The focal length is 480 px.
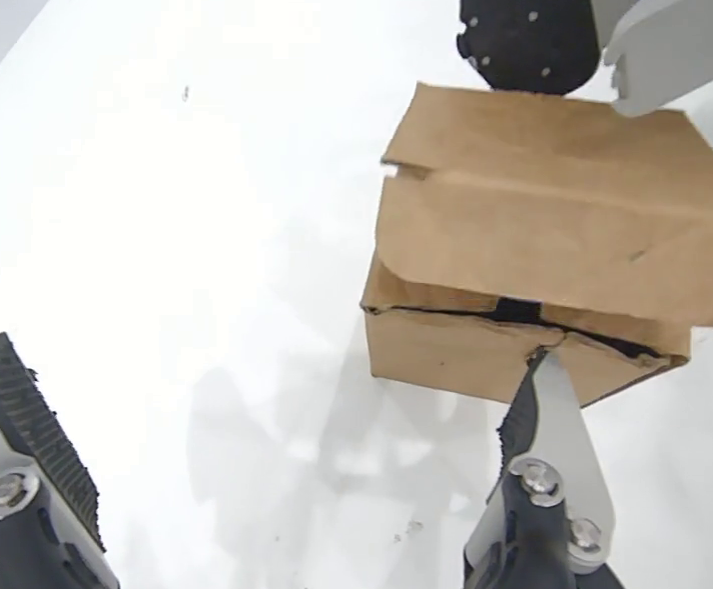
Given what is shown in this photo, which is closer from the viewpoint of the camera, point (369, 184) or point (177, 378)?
point (177, 378)

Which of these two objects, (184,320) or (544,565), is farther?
(184,320)

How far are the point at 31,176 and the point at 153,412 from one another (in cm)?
16.9

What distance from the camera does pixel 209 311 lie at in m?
0.226

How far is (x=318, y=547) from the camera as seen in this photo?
0.183 metres

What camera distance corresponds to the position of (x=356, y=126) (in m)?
0.263

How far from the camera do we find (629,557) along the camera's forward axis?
17.8 cm

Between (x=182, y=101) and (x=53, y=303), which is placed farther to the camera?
(x=182, y=101)

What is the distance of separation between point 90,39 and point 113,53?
25 millimetres

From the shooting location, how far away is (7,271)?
0.798ft

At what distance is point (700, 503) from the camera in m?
0.184

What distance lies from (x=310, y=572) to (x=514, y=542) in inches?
5.24

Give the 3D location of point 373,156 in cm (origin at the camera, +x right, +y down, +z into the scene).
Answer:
(0.9, -7.0, 25.5)

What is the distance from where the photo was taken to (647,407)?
19.9 centimetres

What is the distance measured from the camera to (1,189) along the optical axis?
0.265m

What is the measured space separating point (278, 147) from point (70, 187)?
12.2cm

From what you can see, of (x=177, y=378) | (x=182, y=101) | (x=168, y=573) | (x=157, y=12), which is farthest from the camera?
(x=157, y=12)

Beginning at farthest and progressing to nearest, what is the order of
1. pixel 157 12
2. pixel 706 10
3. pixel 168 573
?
pixel 157 12 > pixel 168 573 > pixel 706 10

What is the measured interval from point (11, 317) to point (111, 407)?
0.082 meters

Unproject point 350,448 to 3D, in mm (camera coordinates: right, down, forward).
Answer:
(-2, 65, 198)

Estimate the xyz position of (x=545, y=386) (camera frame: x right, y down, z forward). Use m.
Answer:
(0.042, 0.021, 0.110)

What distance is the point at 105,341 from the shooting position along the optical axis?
0.734ft

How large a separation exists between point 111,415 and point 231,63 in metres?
0.212
